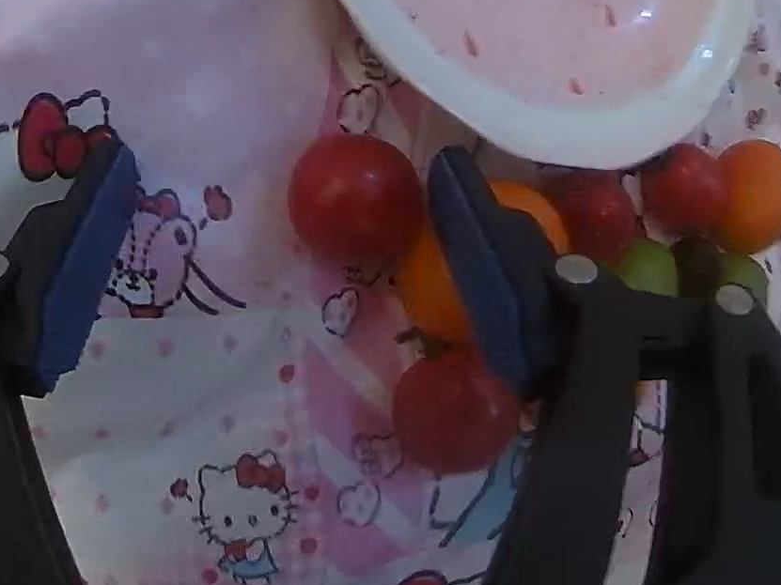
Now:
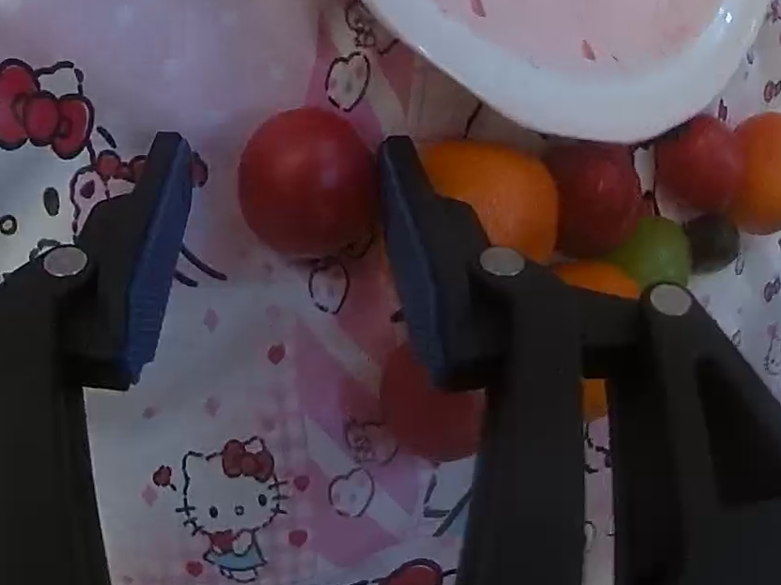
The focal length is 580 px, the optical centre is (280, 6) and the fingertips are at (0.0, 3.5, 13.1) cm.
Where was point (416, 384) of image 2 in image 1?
[429, 400]
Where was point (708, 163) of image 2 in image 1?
[690, 189]
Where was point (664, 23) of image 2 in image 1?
[648, 59]
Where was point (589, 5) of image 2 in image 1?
[576, 43]
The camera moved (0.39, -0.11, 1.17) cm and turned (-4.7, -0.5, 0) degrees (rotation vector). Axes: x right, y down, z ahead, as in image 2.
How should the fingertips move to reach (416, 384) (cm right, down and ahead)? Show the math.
In image 1: (429, 400)
Lens distortion: too large to triangulate
Depth by eye ~ 9.9 cm
Right of the camera ~ 2.8 cm
Down from the camera ~ 7.8 cm
From the fingertips = (right, down, depth) - fingertips = (2.8, 7.8, 9.9) - (0.0, 3.5, 13.1) = (2.8, 4.3, -3.2) cm
Between the fingers? no
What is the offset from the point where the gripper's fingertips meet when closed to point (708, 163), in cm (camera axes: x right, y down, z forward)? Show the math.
In image 1: (690, 189)
Lens distortion: too large to triangulate
Depth by eye ~ 13.7 cm
Right of the camera ~ 13.1 cm
Down from the camera ~ 4.8 cm
From the fingertips = (right, down, depth) - fingertips = (13.1, 4.8, 13.7) - (0.0, 3.5, 13.1) = (13.1, 1.3, 0.6) cm
Between the fingers? no
